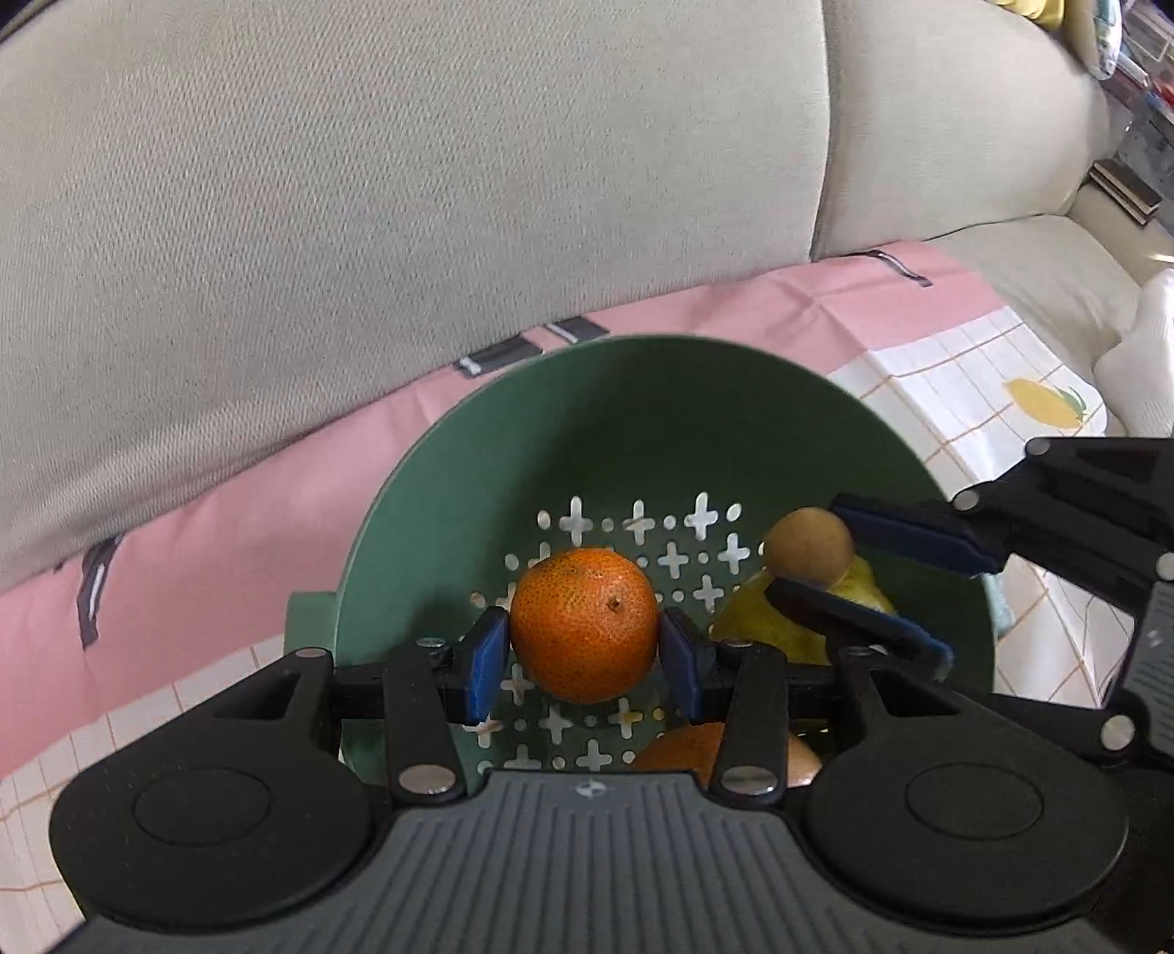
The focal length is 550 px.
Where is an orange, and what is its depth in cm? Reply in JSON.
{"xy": [585, 607], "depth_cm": 14.5}
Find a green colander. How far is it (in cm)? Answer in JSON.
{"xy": [666, 452], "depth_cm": 21.5}
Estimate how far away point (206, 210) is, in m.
0.17
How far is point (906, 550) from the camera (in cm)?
14.0
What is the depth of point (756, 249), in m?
0.35
